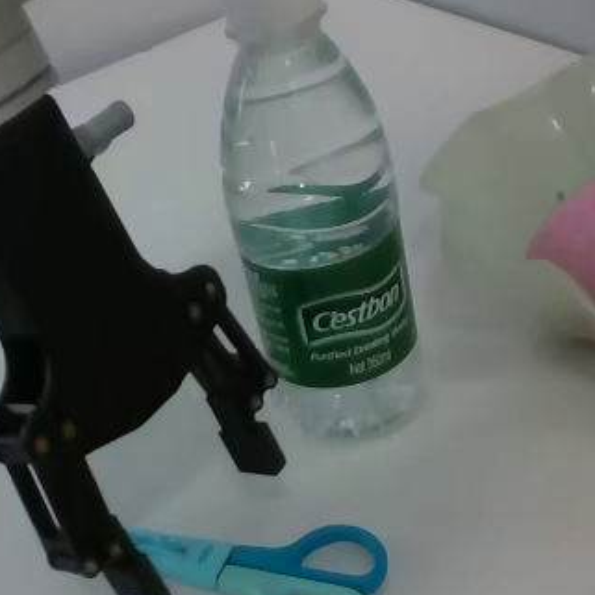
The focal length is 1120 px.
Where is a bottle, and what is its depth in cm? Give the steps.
Position in the image: (306, 156)
Edge pixels: (226, 205), (393, 180)
Size in the image = √((393 - 226)² + (205 - 180)²) = 169 px
Actual size ≈ 5.8 cm
Distance from the camera = focal length × actual size / size in the image = 1120 × 5.8 / 169 = 38.4 cm
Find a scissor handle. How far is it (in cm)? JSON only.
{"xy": [286, 562], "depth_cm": 38.3}
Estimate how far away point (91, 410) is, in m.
0.313
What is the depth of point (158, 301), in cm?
32.4
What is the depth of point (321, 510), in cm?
40.9
